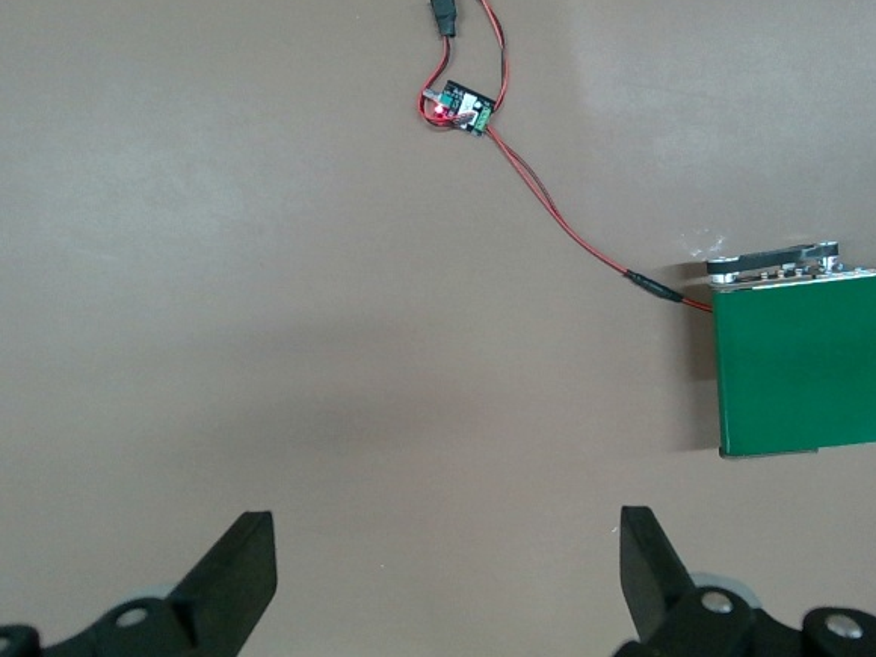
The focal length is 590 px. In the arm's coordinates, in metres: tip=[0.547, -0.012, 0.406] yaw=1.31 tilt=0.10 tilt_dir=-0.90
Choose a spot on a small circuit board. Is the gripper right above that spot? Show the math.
Small circuit board: pixel (461, 104)
Where the gripper would land: (503, 292)
Offset right in the picture ≈ -0.036 m
Offset up in the picture ≈ 0.176 m
Picture right, in the arm's axes = (cos(yaw), sin(yaw)) = (cos(1.31), sin(1.31)) = (0.258, 0.966)
Picture up, in the arm's axes = (-sin(yaw), cos(yaw)) = (-0.966, 0.258)
Move = offset right × picture right + offset up × picture up = -0.036 × (0.258, 0.966) + 0.176 × (-0.966, 0.258) = (-0.179, 0.011) m
New position = tip + move = (0.547, -0.012) + (-0.179, 0.011) = (0.368, -0.001) m
Distance to move = √((-0.179)² + 0.011²) = 0.179 m
Lined up (within 0.02 m)? 0.179 ≥ 0.02, so no
